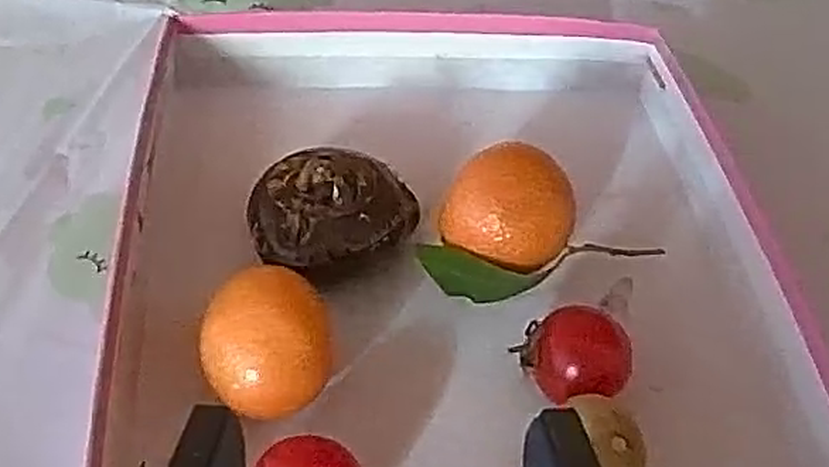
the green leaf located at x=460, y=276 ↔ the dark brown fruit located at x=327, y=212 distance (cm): 4.3
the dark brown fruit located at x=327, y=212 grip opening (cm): 4.7
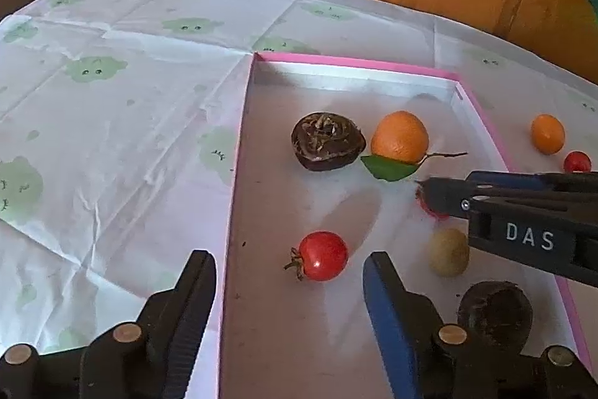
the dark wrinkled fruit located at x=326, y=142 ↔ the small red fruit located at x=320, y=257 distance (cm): 8.3
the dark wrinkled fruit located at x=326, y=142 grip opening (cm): 4.5
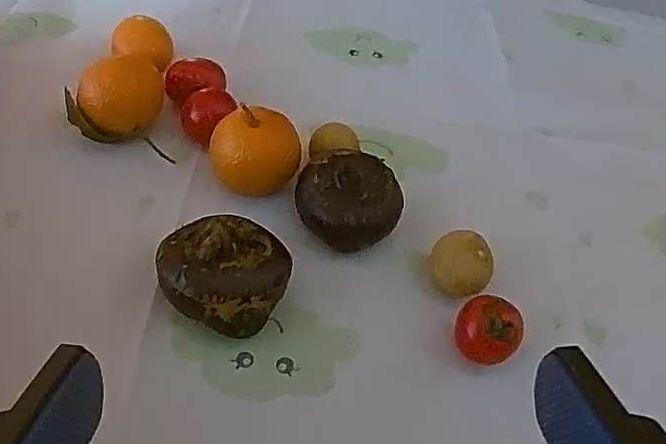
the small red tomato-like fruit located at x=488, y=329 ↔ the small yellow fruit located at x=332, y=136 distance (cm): 11.6
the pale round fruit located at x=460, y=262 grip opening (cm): 2.7
